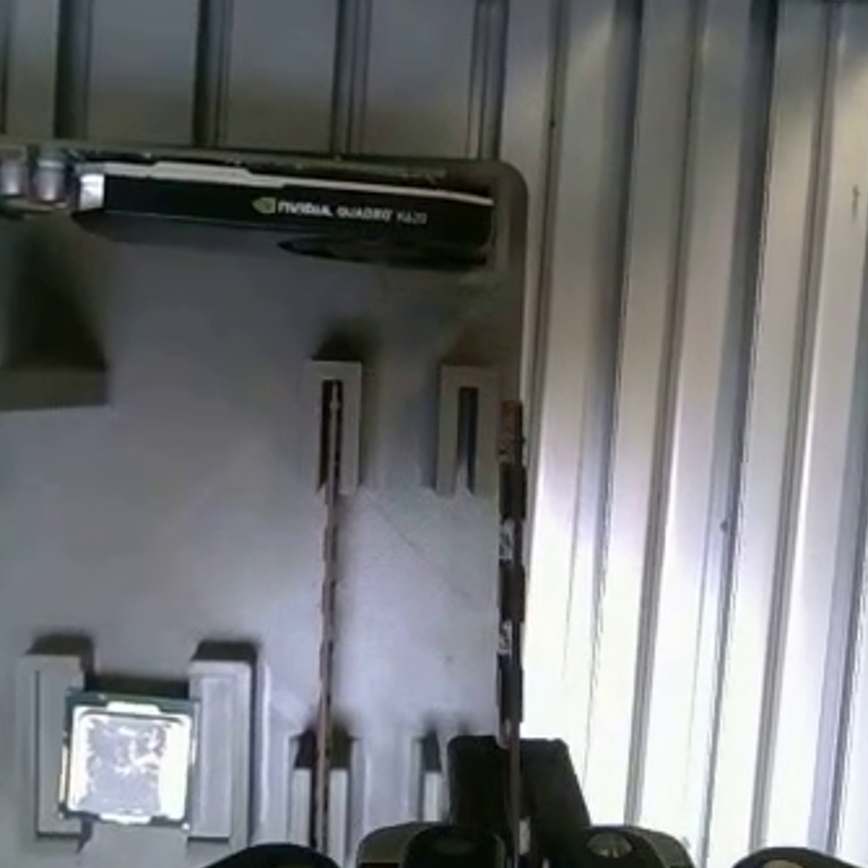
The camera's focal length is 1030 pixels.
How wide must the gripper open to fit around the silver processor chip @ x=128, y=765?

My estimate is 3.5 cm.

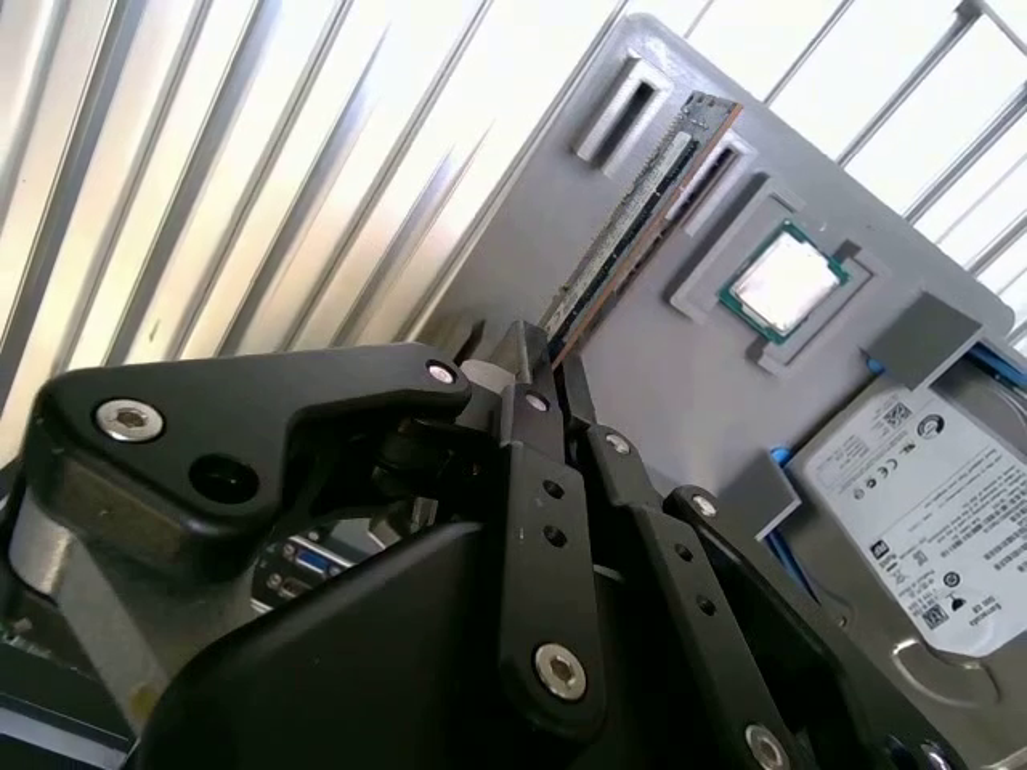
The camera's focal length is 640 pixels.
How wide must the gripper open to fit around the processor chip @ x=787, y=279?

My estimate is 3.6 cm.

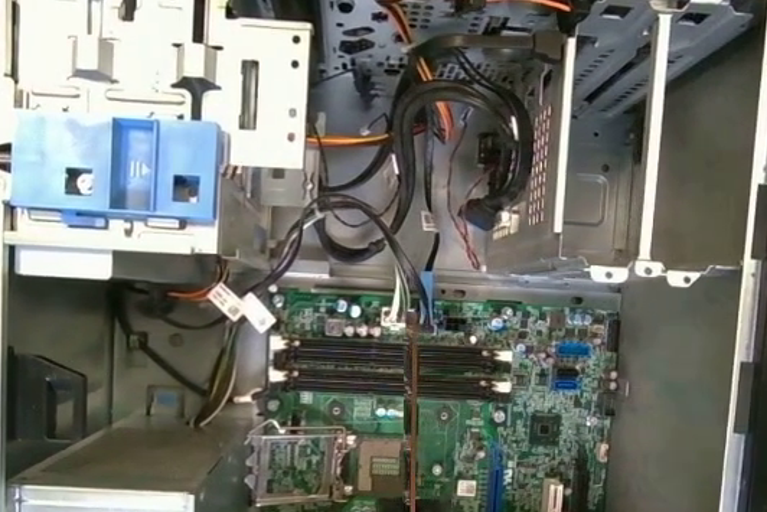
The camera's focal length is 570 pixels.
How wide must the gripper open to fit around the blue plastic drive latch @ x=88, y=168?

My estimate is 3.9 cm.

